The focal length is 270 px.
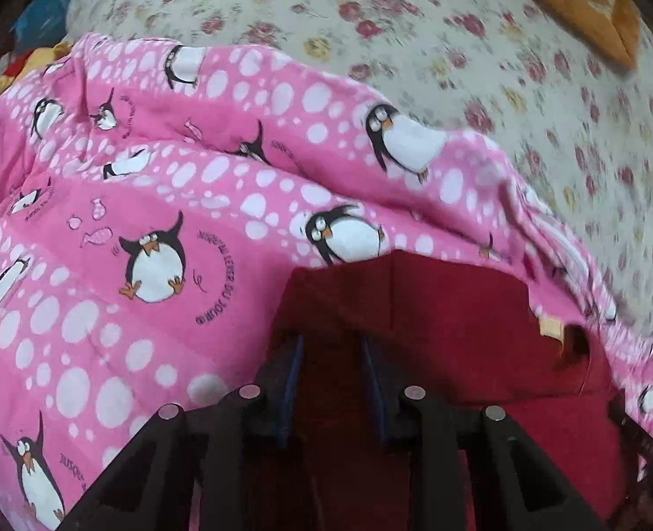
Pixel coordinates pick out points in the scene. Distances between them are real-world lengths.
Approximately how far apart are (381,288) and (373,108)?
0.365 ft

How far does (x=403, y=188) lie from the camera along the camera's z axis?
0.16 m

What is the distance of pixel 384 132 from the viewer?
14.9cm

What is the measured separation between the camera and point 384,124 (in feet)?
0.48

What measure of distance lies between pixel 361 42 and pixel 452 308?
0.21 m

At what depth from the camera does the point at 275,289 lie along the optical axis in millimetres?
130

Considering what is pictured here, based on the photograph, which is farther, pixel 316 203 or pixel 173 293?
pixel 316 203

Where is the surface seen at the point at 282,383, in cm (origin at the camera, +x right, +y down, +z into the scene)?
(-1.4, 3.8, 8.1)

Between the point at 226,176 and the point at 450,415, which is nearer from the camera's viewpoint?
the point at 450,415

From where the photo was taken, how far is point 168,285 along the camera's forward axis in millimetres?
112

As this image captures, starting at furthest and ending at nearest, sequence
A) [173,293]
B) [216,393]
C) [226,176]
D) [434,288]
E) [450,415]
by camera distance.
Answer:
1. [226,176]
2. [434,288]
3. [173,293]
4. [216,393]
5. [450,415]

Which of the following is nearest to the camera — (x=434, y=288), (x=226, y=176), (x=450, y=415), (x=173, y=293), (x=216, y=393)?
(x=450, y=415)

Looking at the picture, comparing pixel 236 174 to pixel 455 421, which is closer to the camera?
pixel 455 421

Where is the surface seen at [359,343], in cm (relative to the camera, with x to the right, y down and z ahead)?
(1.4, 3.3, 11.1)

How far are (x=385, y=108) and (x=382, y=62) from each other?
0.209 feet

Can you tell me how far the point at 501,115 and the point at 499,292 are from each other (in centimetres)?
14.5

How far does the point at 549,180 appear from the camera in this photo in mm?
165

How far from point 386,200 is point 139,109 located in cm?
24.4

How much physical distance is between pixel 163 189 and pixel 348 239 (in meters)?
0.13

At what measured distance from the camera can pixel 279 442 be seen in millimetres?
62

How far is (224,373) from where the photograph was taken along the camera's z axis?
0.316 feet

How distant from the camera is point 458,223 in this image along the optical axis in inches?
6.78

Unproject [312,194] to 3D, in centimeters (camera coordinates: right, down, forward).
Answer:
(-0.9, -4.6, 17.3)
